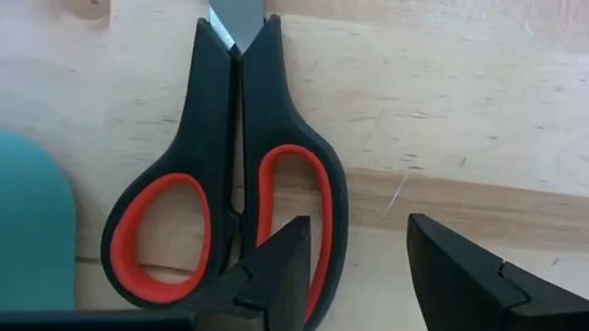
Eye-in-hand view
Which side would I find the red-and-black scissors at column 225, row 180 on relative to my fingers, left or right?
Left for the red-and-black scissors at column 225, row 180.
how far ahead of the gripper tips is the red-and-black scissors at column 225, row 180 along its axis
Looks like 0.3 in.
